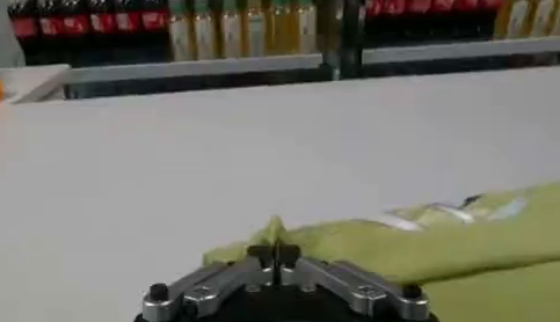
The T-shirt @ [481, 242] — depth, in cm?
27.1cm.

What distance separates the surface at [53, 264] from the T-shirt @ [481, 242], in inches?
11.7in.

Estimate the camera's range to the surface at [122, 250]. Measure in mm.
272mm.

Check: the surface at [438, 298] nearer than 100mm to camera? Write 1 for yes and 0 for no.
0

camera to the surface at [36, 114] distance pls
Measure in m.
0.535m.

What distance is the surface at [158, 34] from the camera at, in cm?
105.5cm.

